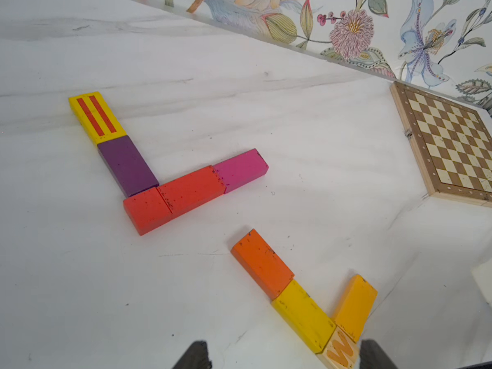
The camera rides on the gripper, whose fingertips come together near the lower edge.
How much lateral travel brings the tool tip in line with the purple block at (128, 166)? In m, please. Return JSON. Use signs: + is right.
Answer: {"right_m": -0.145}
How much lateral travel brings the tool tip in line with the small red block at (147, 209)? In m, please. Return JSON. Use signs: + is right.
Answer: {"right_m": -0.121}
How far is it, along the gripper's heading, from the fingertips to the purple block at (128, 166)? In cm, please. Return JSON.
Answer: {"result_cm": 18.0}
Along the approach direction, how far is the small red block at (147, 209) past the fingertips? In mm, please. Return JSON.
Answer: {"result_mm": 152}
